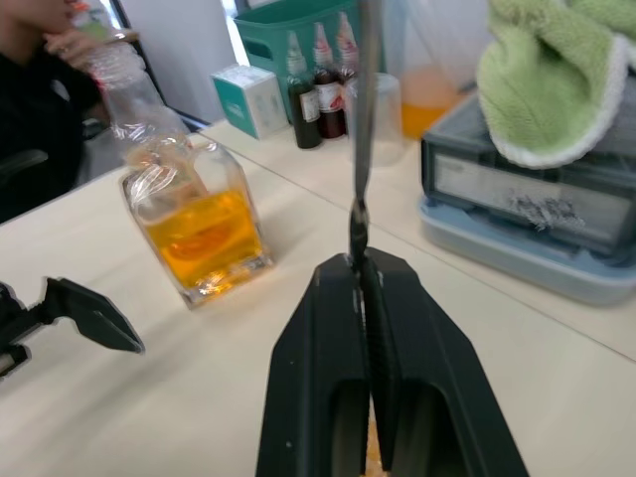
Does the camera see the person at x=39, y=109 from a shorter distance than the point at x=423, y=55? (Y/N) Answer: N
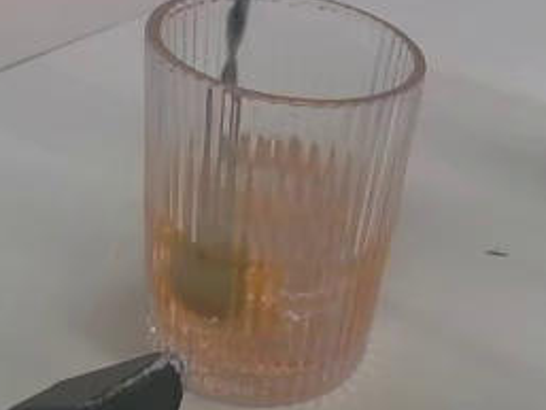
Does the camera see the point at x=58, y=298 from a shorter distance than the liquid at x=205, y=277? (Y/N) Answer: N
